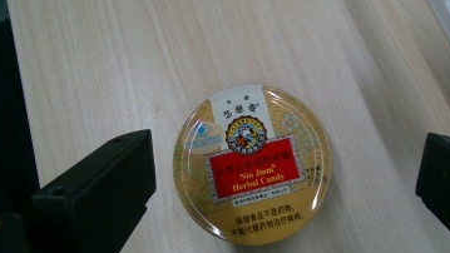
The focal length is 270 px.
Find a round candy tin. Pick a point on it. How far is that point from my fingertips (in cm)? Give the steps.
Where the fingertips would meet: at (279, 134), depth ≈ 11.2 cm
Round candy tin: at (251, 155), depth ≈ 12.2 cm
Ahead = object depth - fingertip depth = 12.2 - 11.2 = 1.0 cm
Right of the fingertips ≈ -1.2 cm
Down from the fingertips ≈ 1.0 cm
Total distance = √(ahead² + right² + down²) = √(1.0² + (-1.2)² + 1.0²) = 1.9 cm
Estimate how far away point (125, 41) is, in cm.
15.9
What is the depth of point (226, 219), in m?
0.115
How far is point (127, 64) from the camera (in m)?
0.156
